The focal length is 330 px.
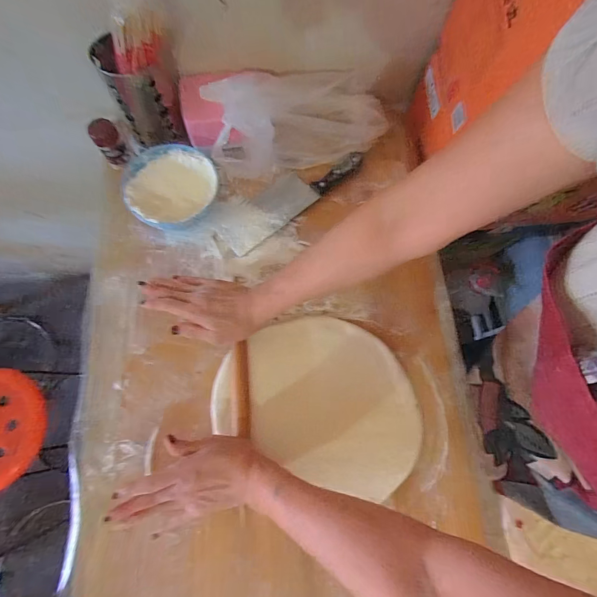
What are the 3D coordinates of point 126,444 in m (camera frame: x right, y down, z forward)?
(-0.245, 0.207, 0.470)

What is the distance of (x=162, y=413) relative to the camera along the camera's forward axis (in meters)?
0.483

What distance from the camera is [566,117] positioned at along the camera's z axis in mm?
199

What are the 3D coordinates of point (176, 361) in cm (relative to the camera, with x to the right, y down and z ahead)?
(-18.7, 9.7, 50.9)

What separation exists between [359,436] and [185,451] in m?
0.238

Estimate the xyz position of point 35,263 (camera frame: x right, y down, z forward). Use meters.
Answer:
(-0.910, -0.120, 1.147)

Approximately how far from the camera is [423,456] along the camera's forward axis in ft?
1.554

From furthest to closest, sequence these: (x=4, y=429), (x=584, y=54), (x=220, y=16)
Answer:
(x=4, y=429) → (x=220, y=16) → (x=584, y=54)

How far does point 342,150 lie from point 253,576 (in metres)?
0.675

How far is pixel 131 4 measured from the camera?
421 millimetres

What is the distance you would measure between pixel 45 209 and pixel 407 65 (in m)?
1.007

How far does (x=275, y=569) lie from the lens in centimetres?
43.8

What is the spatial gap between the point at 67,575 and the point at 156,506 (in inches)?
6.75

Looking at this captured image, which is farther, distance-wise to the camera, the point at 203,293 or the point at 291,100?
the point at 291,100

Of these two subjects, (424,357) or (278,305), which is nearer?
(278,305)

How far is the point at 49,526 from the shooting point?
103.0 centimetres

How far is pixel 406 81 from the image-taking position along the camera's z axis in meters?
0.675

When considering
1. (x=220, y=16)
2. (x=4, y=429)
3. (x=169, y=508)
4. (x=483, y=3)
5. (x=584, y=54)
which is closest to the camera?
(x=584, y=54)

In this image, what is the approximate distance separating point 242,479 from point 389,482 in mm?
202

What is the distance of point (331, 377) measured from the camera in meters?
0.506

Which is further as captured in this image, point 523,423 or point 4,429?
point 4,429

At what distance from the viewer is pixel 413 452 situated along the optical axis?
0.471m

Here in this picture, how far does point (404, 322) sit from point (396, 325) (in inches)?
0.57
